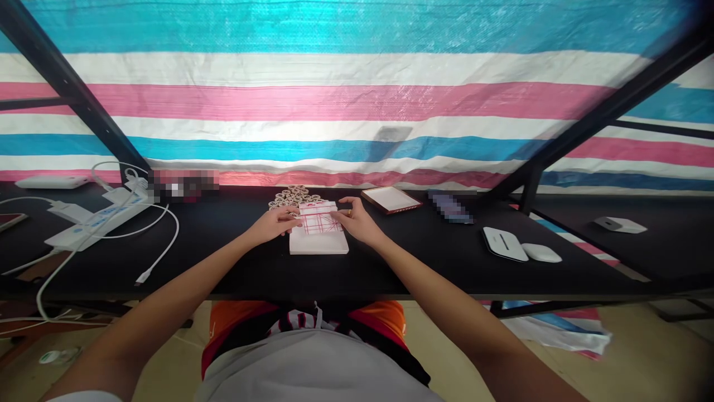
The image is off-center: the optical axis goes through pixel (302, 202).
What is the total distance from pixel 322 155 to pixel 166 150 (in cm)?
40.7

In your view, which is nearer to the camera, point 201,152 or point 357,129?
point 357,129

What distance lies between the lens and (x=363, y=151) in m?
0.436

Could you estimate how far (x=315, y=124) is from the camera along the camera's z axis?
372 mm

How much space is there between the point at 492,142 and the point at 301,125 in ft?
1.563

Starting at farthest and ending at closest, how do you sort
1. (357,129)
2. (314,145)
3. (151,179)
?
(151,179)
(314,145)
(357,129)

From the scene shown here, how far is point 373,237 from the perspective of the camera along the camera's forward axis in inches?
12.19

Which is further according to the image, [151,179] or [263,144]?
[151,179]

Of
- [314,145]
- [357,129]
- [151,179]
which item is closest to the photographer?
[357,129]

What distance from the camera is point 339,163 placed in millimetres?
477

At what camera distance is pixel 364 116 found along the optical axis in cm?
35.8

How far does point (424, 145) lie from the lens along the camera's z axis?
44.9cm

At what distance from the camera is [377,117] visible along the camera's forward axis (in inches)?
14.14

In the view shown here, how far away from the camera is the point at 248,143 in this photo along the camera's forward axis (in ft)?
1.358

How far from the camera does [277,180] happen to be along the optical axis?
0.559 metres

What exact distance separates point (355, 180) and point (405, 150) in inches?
6.48

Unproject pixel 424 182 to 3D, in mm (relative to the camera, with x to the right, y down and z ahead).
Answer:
(403, -86, 587)

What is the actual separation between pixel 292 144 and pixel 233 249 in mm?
325

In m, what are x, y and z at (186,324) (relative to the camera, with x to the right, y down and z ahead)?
(-0.513, 0.710, 0.779)

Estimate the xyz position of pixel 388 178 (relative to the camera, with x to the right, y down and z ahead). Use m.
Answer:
(0.264, -0.097, 0.547)

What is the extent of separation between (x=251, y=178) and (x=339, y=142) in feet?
0.962

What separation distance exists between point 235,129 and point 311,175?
0.245m
